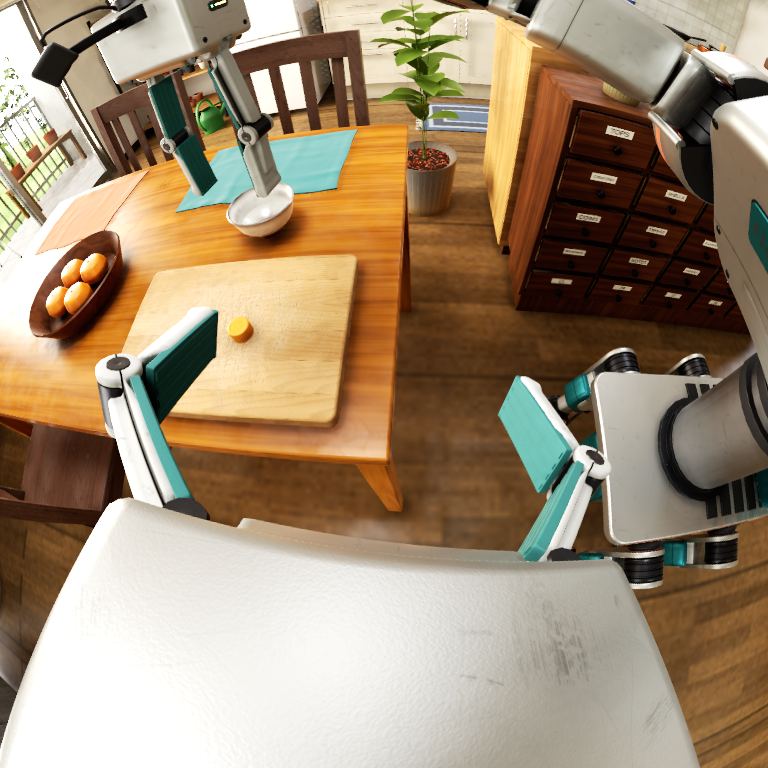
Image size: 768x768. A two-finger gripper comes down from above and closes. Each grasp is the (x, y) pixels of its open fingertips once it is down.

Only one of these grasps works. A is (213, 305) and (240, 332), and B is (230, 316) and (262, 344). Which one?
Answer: B

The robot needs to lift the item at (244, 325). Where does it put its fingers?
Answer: [[226, 344], [258, 320]]

